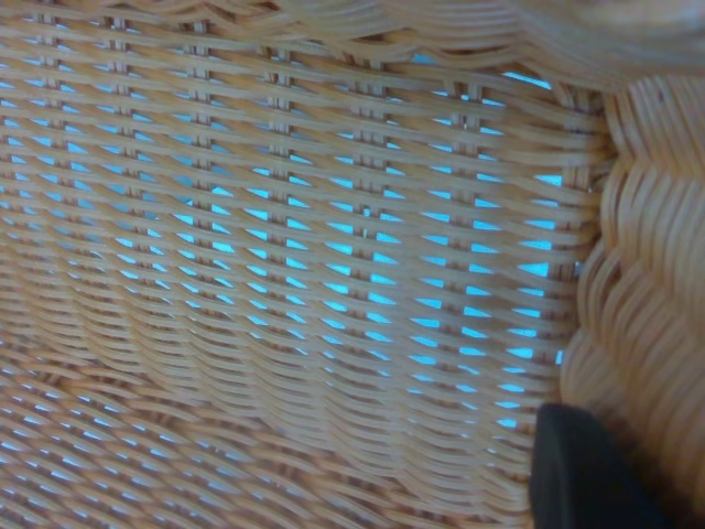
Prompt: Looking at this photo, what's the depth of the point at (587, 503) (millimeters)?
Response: roughly 90 millimetres

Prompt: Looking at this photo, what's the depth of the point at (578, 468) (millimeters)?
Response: roughly 99 millimetres

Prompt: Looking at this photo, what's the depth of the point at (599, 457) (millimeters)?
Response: roughly 101 millimetres

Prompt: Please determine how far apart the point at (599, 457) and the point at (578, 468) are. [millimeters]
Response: roughly 5 millimetres

